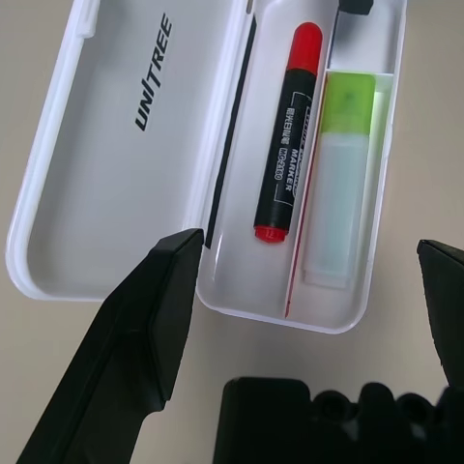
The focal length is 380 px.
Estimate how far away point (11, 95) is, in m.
0.244
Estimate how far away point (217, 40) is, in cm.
20.5
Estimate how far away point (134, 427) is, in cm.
8.1
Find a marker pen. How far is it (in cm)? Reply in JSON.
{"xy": [287, 145], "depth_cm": 19.8}
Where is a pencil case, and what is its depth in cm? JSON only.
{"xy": [122, 193], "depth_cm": 15.7}
